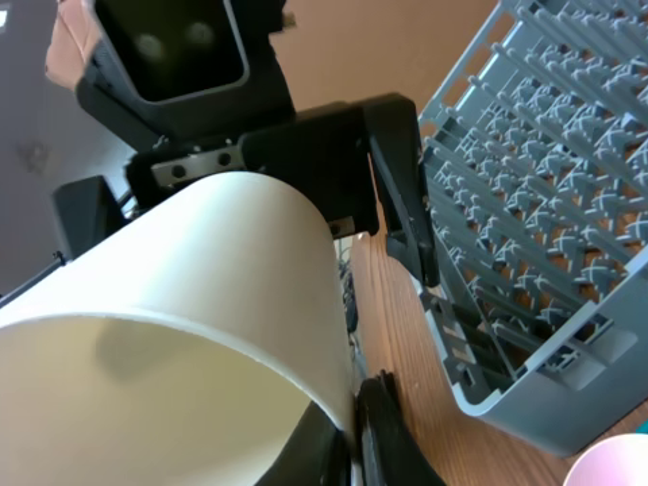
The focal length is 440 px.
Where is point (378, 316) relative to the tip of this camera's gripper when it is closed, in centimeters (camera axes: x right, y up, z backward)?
(8.8, -9.0, -64.1)

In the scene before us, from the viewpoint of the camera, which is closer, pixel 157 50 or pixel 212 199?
pixel 212 199

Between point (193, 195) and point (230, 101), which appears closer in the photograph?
point (193, 195)

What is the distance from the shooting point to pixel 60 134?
3.06m

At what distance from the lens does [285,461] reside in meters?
0.06

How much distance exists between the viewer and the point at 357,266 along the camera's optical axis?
90.4 centimetres

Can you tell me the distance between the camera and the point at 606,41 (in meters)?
0.45

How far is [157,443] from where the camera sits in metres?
0.11

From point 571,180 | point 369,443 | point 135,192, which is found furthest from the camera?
point 571,180

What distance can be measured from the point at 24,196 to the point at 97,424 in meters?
3.75

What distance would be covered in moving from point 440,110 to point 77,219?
64.8cm

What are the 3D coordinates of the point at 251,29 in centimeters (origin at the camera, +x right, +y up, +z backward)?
(-2.5, 7.6, -15.6)

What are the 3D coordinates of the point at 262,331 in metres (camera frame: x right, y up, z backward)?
(-0.009, -0.014, -0.068)

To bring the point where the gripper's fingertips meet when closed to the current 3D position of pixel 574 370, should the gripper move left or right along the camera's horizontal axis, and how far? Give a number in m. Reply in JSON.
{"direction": "right", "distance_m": 0.179}

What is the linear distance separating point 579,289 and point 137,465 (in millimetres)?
418

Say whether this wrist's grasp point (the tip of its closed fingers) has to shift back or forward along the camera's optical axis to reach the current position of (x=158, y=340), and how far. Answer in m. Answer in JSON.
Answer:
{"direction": "forward", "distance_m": 0.028}

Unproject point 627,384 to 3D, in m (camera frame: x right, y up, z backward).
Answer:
(0.228, -0.106, -0.313)

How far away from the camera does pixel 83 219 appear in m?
0.15

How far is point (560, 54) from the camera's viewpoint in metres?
0.57

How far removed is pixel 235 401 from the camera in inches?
4.78

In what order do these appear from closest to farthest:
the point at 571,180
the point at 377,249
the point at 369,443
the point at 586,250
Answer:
the point at 369,443
the point at 586,250
the point at 571,180
the point at 377,249

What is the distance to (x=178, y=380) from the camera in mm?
121

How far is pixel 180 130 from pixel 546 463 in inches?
15.43

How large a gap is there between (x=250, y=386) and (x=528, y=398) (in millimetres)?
274

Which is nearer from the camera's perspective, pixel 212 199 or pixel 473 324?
pixel 212 199

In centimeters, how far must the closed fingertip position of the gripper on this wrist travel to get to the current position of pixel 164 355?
5.6

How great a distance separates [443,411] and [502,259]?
0.19 m
